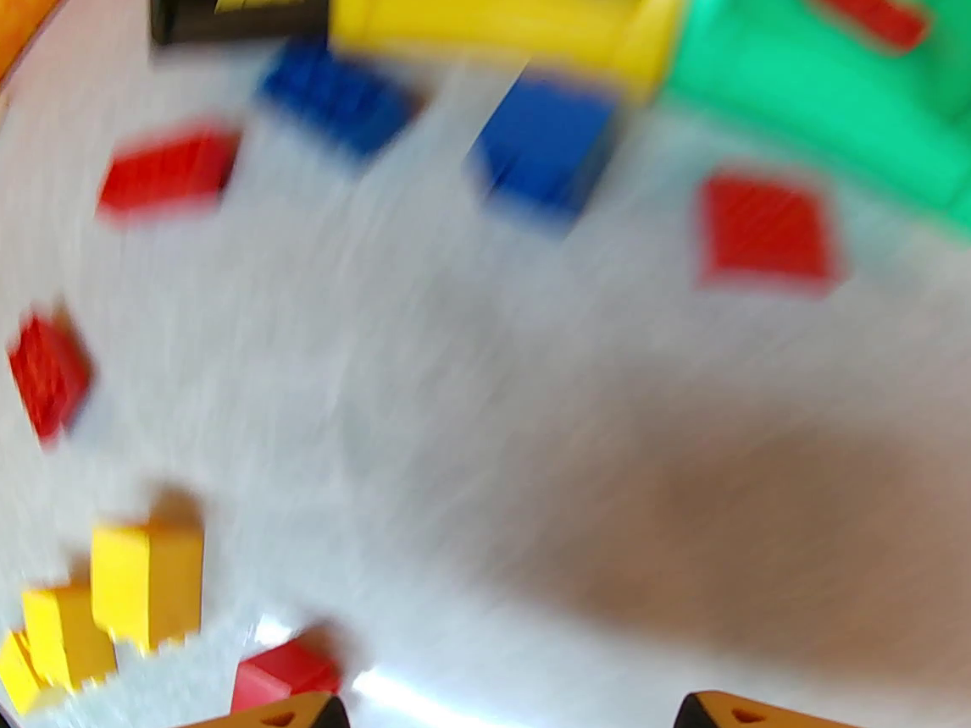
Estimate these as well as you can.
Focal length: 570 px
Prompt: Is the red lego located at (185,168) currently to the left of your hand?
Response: yes

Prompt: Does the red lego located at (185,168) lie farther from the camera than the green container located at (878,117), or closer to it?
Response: farther

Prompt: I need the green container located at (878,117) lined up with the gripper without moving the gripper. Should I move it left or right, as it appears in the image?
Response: left

